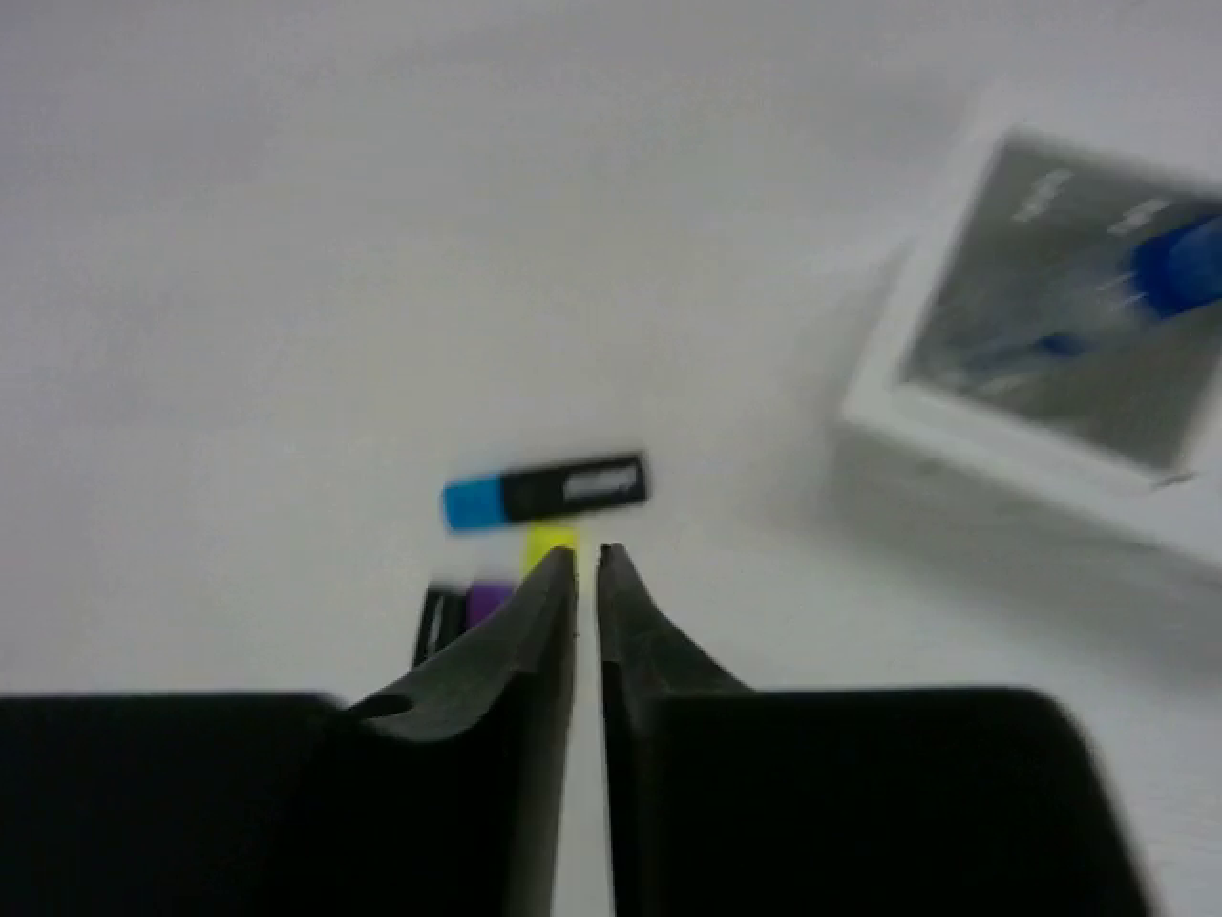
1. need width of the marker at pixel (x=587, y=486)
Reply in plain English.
Edge to edge, the marker at pixel (x=587, y=486) spans 2.4 cm.
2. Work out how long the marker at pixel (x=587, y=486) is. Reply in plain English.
In real life, the marker at pixel (x=587, y=486) is about 10.3 cm long.
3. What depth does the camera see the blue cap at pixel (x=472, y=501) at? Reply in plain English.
The estimated depth of the blue cap at pixel (x=472, y=501) from the camera is 37.1 cm.
